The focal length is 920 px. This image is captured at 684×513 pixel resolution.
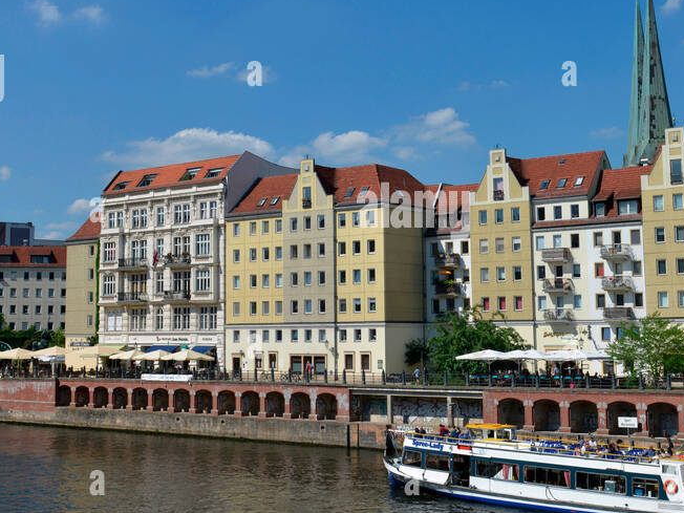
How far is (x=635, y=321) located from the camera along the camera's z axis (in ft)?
242

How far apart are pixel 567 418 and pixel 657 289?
51.4ft

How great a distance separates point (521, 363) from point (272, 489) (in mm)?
28703

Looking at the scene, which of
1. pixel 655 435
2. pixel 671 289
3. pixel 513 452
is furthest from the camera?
pixel 671 289

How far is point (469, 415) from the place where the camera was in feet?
238

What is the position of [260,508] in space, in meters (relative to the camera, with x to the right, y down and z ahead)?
(-4.27, 13.42, 49.49)

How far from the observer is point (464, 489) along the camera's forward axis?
52925mm

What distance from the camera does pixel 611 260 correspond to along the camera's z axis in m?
76.4

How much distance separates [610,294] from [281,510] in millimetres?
39606

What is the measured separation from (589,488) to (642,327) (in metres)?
24.2

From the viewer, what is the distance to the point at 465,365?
75.4 meters

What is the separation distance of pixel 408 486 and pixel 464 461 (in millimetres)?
3778

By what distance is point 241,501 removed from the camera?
51.6m

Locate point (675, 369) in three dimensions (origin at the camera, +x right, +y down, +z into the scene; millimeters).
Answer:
(24001, 8173, 64661)

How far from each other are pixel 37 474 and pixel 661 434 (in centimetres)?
4212

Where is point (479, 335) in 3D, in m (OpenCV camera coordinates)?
(11.53, 6.56, 75.99)

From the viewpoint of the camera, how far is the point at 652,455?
47.7 meters

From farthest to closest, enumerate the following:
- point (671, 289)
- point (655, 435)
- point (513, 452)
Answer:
point (671, 289), point (655, 435), point (513, 452)

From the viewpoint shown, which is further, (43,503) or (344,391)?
(344,391)

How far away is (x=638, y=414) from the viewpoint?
204 ft

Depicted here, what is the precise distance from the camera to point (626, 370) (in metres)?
67.1

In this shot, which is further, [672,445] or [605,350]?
[605,350]

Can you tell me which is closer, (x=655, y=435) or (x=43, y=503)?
(x=43, y=503)
